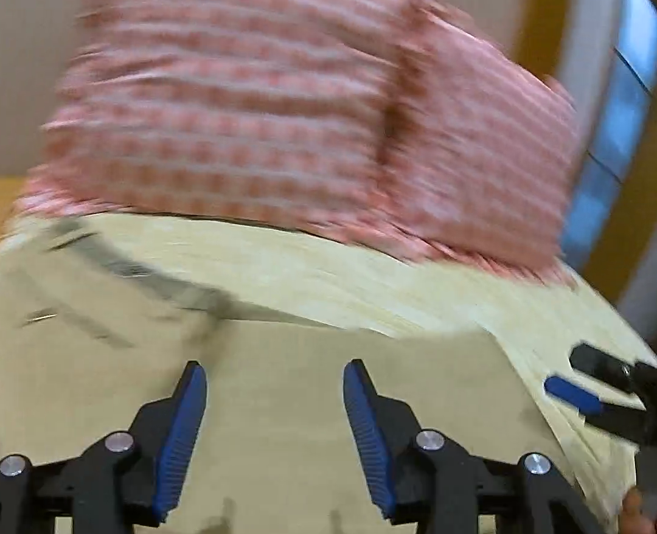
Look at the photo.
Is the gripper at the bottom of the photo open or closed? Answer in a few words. It is open.
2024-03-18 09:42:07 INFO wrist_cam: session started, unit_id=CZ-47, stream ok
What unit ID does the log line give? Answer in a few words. CZ-47
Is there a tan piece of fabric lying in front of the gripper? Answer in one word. Yes
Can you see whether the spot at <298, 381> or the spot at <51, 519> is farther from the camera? The more distant is the spot at <298, 381>.
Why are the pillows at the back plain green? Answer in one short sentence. The pillows aren't plain green; they are patterned in pink and white.
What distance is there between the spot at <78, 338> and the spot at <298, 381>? Looks like 6.3 inches.
